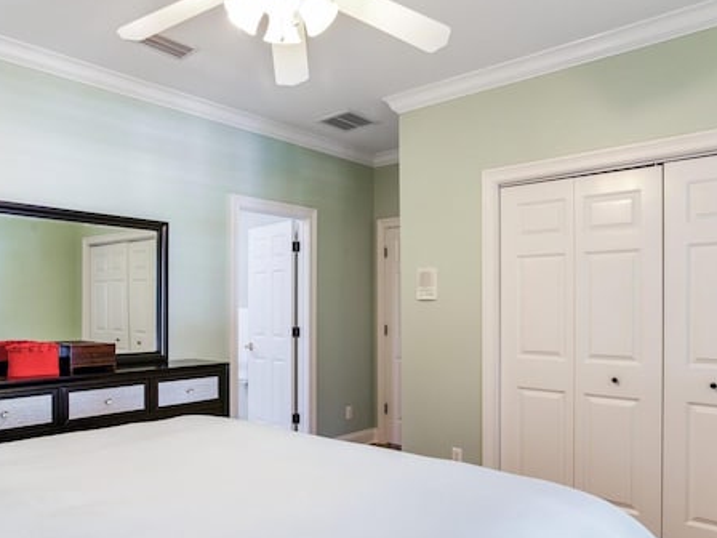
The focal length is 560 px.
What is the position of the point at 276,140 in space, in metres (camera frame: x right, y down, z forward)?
(-0.63, -0.97, 4.35)

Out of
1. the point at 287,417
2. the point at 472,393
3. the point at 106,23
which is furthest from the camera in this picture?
the point at 287,417

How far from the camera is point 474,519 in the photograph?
3.85 ft

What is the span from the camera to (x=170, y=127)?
12.2ft

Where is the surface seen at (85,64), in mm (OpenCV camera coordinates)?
(-1549, -1149, 3277)

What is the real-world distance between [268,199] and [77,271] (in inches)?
59.0

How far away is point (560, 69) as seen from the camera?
3163 millimetres

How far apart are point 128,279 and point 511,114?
2519mm

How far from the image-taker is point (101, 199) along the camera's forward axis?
3381 millimetres

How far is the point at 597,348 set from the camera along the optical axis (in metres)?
2.97

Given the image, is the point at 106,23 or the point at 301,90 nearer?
the point at 106,23

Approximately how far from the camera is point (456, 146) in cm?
358

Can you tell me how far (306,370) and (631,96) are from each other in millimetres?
2966

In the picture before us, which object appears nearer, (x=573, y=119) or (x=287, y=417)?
(x=573, y=119)

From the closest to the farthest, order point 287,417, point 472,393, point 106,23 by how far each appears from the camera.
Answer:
point 106,23
point 472,393
point 287,417

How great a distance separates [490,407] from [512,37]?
6.72 ft

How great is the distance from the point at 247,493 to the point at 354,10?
5.50 feet

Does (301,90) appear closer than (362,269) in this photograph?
Yes

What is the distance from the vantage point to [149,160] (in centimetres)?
361

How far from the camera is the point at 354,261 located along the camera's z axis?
4.99 metres

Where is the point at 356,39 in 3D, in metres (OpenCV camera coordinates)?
(-0.01, -1.17, 2.97)

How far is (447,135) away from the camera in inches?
143

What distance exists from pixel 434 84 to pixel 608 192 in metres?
1.27
